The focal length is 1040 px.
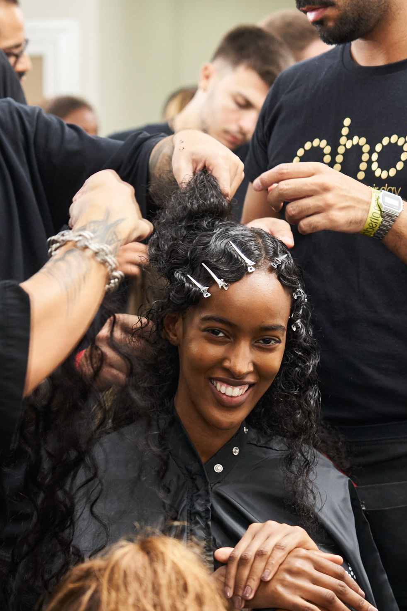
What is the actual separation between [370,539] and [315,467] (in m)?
0.15

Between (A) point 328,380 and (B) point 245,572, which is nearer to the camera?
(B) point 245,572

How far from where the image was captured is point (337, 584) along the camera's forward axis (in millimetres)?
1475

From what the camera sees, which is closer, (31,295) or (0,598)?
(31,295)

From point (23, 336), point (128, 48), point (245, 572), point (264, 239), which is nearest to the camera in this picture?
point (23, 336)

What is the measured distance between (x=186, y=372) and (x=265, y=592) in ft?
1.46

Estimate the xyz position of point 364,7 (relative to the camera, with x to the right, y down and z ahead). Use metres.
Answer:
(0.29, -0.53, 1.89)

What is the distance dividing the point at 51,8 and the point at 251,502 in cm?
583

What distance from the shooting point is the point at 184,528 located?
168 centimetres

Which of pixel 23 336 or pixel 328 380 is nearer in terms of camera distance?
pixel 23 336

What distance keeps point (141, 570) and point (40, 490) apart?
0.69 metres

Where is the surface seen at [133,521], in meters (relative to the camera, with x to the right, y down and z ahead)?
(-0.12, 0.36, 1.72)

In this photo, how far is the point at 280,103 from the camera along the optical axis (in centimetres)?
212

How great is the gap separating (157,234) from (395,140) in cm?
46

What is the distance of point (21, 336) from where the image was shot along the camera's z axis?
3.66 feet

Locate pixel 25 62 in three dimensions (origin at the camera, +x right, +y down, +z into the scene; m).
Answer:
(-0.60, -0.82, 3.58)

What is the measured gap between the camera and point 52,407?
1.76m

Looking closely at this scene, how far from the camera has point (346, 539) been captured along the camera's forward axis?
169 centimetres

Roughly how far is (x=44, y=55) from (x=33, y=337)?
6.22 meters

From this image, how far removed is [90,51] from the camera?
700 cm

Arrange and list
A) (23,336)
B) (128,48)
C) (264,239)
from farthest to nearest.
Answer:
(128,48) → (264,239) → (23,336)

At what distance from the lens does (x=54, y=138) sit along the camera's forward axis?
193cm

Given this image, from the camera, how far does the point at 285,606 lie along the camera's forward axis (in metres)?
1.47
